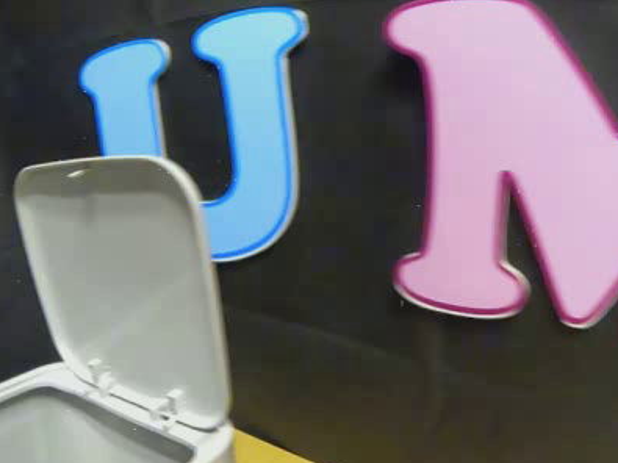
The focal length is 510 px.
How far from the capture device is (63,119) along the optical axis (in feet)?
2.12

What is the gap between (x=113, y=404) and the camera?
32.2 centimetres

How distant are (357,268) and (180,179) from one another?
0.28 m

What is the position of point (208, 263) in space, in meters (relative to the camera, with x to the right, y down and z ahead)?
(-0.052, 0.018, 0.256)

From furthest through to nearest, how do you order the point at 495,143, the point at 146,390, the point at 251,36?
the point at 251,36, the point at 495,143, the point at 146,390

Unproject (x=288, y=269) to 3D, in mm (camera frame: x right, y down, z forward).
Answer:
(-22, 46, 537)

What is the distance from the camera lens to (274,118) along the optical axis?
1.609ft

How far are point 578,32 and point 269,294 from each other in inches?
17.40

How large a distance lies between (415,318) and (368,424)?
0.18m

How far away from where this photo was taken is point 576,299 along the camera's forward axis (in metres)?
0.38

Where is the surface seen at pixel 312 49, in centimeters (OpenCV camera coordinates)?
(0.8, -19.9, 45.3)

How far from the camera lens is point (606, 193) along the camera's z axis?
0.34 meters

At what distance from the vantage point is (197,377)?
0.28m

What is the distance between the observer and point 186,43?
0.52 meters

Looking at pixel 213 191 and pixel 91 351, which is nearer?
pixel 91 351

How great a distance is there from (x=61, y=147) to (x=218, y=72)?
12.13 inches

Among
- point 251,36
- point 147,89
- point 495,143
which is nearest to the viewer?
point 495,143

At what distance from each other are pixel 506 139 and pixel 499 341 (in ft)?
0.66

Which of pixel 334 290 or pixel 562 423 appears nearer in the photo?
pixel 562 423

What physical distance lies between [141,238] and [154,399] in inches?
5.21

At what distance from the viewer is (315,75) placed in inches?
18.04

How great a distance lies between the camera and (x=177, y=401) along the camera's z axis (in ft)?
0.99

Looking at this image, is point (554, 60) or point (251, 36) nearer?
point (554, 60)
